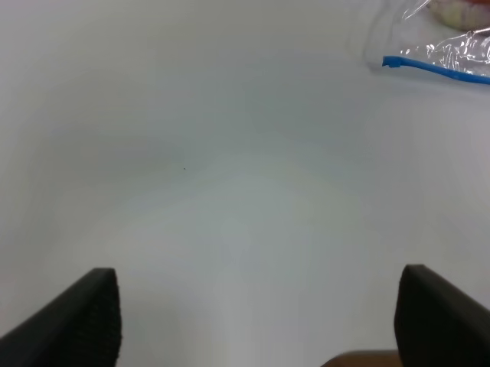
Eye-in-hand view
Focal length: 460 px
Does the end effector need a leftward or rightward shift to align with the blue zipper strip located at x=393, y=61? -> My answer: right.
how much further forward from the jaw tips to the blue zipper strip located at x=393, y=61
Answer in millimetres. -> 379 mm ahead.
